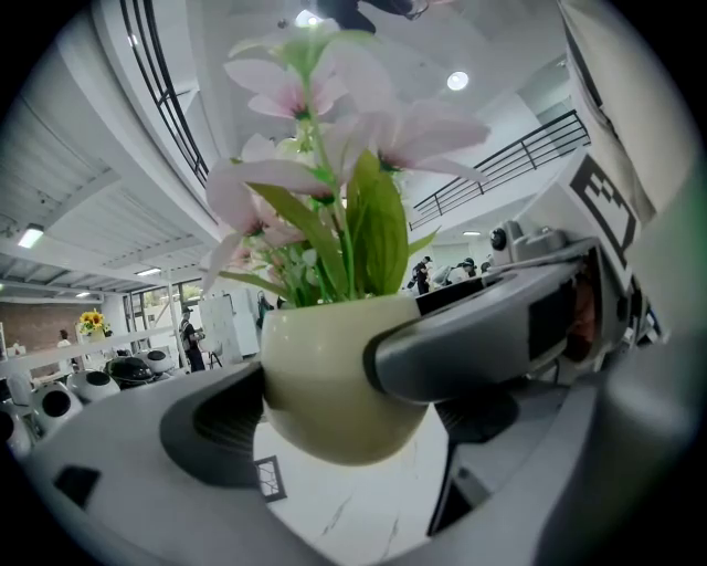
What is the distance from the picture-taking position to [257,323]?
399.7 cm

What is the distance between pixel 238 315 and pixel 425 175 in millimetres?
7333

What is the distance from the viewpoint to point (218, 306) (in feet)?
11.478

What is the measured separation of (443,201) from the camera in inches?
185.77

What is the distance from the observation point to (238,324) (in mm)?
3632

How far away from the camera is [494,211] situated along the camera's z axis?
136.87 inches

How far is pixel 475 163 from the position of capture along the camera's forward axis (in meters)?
3.514

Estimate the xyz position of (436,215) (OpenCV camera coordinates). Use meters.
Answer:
(2.823, -2.278, 5.068)

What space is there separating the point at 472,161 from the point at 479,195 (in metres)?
1.064

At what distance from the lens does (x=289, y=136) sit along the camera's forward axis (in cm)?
359.1

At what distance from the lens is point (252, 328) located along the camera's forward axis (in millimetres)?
3742

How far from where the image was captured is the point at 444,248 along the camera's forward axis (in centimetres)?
681.6

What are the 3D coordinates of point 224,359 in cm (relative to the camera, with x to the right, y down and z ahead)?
(-313.9, 189.8, 326.2)

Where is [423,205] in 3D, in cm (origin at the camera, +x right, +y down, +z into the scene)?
(253.5, -279.2, 544.1)

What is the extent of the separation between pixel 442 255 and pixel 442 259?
0.157 m
